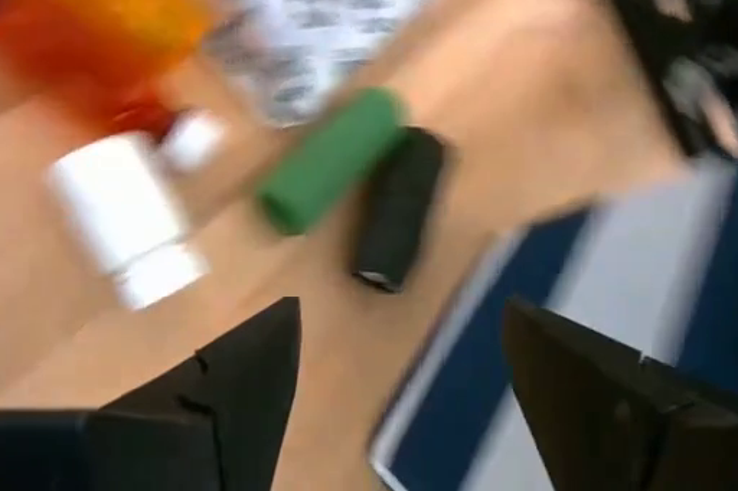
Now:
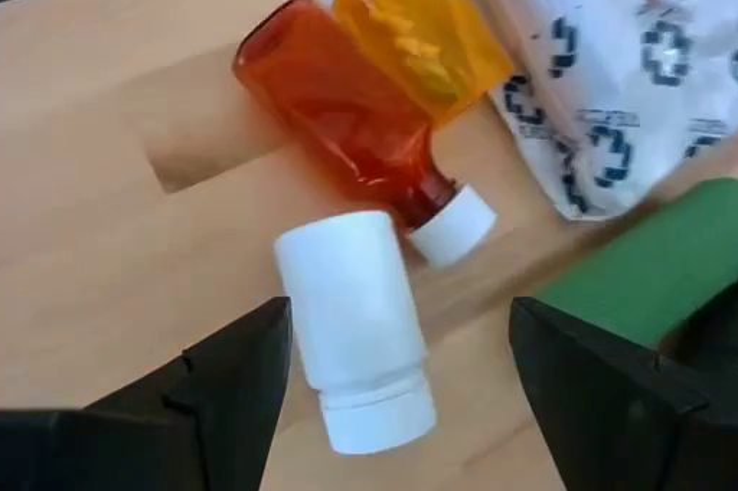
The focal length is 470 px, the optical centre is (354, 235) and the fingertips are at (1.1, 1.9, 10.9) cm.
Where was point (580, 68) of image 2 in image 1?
[258, 20]
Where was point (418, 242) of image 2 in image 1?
[168, 156]
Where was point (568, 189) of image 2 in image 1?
[272, 107]
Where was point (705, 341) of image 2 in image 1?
[382, 189]
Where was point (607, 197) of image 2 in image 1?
[299, 109]
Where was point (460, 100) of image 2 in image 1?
[175, 47]
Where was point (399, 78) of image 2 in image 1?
[124, 35]
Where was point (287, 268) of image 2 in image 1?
[70, 186]
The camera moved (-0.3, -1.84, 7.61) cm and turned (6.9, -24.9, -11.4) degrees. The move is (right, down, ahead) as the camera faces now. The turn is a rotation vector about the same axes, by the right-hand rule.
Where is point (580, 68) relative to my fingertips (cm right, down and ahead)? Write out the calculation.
Match in image 1: (258, 20)
Lens distortion: small
Corrected for the turn = (258, 20) rotated by (-6.9, 24.9, 11.4) degrees = (503, 87)
Shift in x = 503 - 580 = -77 px
Pixels from centre = 503 - 354 = 149 px
Depth = (focal length * move right - pixels from centre * move ahead) / shift = (470 * (-0.3) - 149 * 7.61) / (-77) = (-141 - 1133.89) / (-77) = -1274.89 / (-77) = 16.6 cm
Right of the camera = (x - centre x) * depth / focal length = (580 - 354) * 16.6 / 470 = 8.0 cm
Down from the camera = (y - centre y) * depth / focal length = (68 - 235) * 16.6 / 470 = -5.9 cm
Offset = (right, down, depth) - fingertips = (8.0, -5.9, 16.6) - (1.1, 1.9, 10.9) = (6.9, -7.8, 5.7) cm
Is that point where the fingertips would close? no
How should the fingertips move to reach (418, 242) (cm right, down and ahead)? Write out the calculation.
Match in image 1: (168, 156)
Lens distortion: small
Corrected for the turn = (168, 156) rotated by (-6.9, 24.9, 11.4) degrees = (393, 204)
Shift in y = 204 - 242 = -38 px
Pixels from centre = 204 - 235 = -31 px
Depth = (focal length * move down - pixels from centre * move ahead) / shift = (470 * (-1.84) - (-31) * 7.61) / (-38) = (-864.8 - (-235.91)) / (-38) = -628.89 / (-38) = 16.5 cm
Right of the camera = (x - centre x) * depth / focal length = (418 - 354) * 16.5 / 470 = 2.2 cm
Down from the camera = (y - centre y) * depth / focal length = (242 - 235) * 16.5 / 470 = 0.2 cm
Offset = (right, down, depth) - fingertips = (2.2, 0.2, 16.5) - (1.1, 1.9, 10.9) = (1.1, -1.7, 5.6) cm
Is that point where the fingertips would close? no
